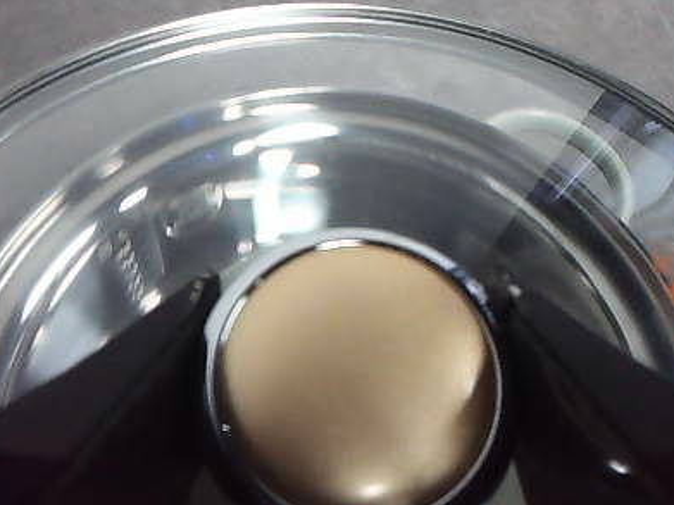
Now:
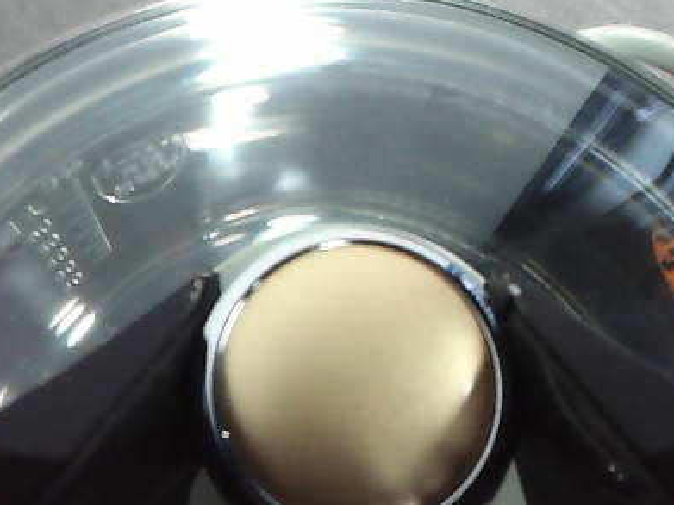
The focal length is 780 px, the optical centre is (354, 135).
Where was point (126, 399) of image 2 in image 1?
on the gripper
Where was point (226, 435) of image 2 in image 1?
moved
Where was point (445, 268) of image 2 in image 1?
moved
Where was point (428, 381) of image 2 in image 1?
moved
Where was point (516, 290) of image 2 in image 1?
on the gripper
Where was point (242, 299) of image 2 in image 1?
moved
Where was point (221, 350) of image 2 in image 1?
moved
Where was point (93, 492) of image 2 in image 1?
on the gripper
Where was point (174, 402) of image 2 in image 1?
on the gripper
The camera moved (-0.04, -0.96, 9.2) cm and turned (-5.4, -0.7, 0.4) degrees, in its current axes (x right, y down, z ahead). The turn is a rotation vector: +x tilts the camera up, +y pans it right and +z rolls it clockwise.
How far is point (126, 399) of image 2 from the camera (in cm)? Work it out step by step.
In image 1: it moves with the camera, so can't triangulate
Depth: about 9.2 cm
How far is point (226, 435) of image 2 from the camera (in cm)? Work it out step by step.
In image 1: it moved, so can't triangulate
Depth: about 9.9 cm
